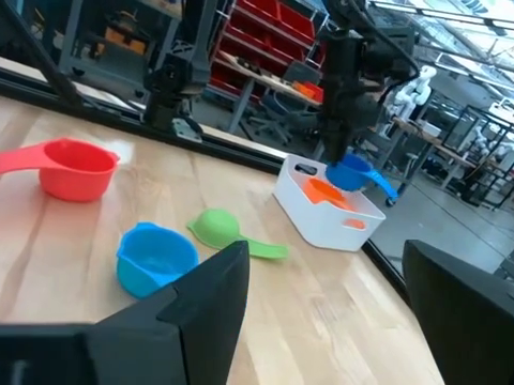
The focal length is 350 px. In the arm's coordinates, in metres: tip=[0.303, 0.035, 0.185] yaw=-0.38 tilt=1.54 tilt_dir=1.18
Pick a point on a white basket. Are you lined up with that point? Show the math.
White basket: pixel (319, 219)
Where the gripper would land, going straight down: below the image
Offset right in the image ≈ 0.102 m
Offset up in the image ≈ 0.389 m
Image right, in the arm's axes = (cos(yaw), sin(yaw)) = (cos(-0.38), sin(-0.38)) = (0.929, -0.371)
Image up, in the arm's axes = (-sin(yaw), cos(yaw)) = (0.371, 0.929)
Move = offset right × image right + offset up × image up = 0.102 × (0.929, -0.371) + 0.389 × (0.371, 0.929) = (0.239, 0.324) m
New position = tip + move = (0.303, 0.035) + (0.239, 0.324) = (0.542, 0.359) m
Distance to move = √(0.239² + 0.324²) = 0.403 m
Lined up (within 0.02 m)? 0.403 ≥ 0.02, so no
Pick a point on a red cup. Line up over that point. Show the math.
Red cup: pixel (62, 175)
Where the gripper would land, going straight down: below the image
Offset right in the image ≈ -0.205 m
Offset up in the image ≈ 0.244 m
Image right, in the arm's axes = (cos(yaw), sin(yaw)) = (cos(-0.38), sin(-0.38)) = (0.929, -0.371)
Image up, in the arm's axes = (-sin(yaw), cos(yaw)) = (0.371, 0.929)
Move = offset right × image right + offset up × image up = -0.205 × (0.929, -0.371) + 0.244 × (0.371, 0.929) = (-0.100, 0.303) m
New position = tip + move = (0.303, 0.035) + (-0.100, 0.303) = (0.203, 0.338) m
Distance to move = √((-0.100)² + 0.303²) = 0.319 m
Lined up already (within 0.02 m)? 0.319 ≥ 0.02, so no
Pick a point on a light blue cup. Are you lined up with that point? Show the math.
Light blue cup: pixel (157, 252)
Where the gripper would land, going straight down: below the image
Offset right in the image ≈ -0.083 m
Offset up in the image ≈ 0.207 m
Image right, in the arm's axes = (cos(yaw), sin(yaw)) = (cos(-0.38), sin(-0.38)) = (0.929, -0.371)
Image up, in the arm's axes = (-sin(yaw), cos(yaw)) = (0.371, 0.929)
Move = offset right × image right + offset up × image up = -0.083 × (0.929, -0.371) + 0.207 × (0.371, 0.929) = (0.000, 0.223) m
New position = tip + move = (0.303, 0.035) + (0.000, 0.223) = (0.303, 0.258) m
Distance to move = √(0.000² + 0.223²) = 0.223 m
Lined up (within 0.02 m)? 0.223 ≥ 0.02, so no
